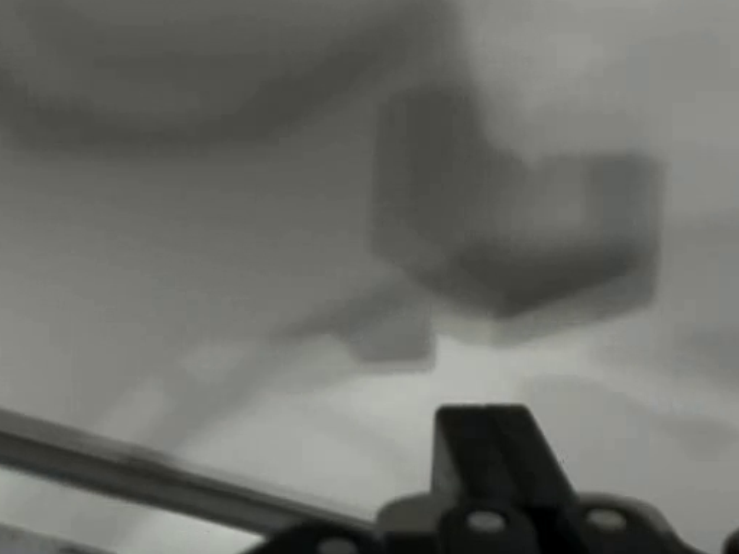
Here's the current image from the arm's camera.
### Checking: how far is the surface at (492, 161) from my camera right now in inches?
7.9 in

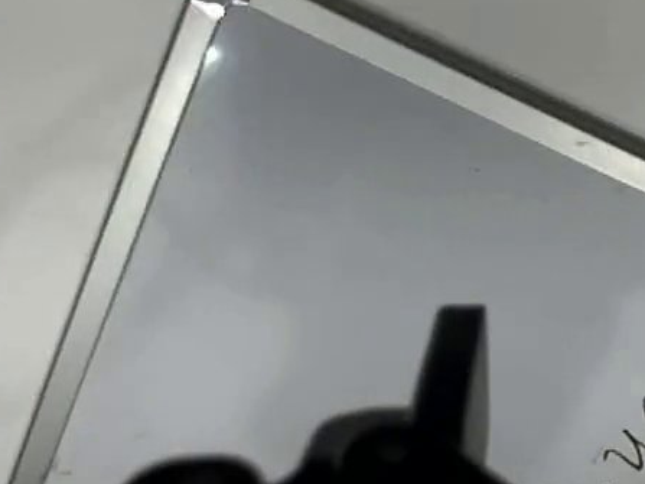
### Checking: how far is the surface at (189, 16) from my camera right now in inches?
15.5 in

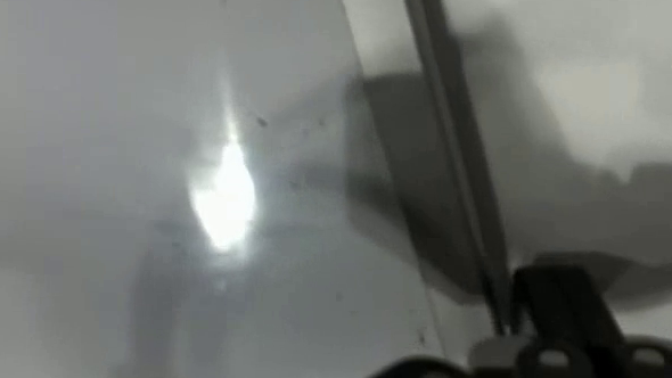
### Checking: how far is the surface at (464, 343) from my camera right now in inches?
6.6 in

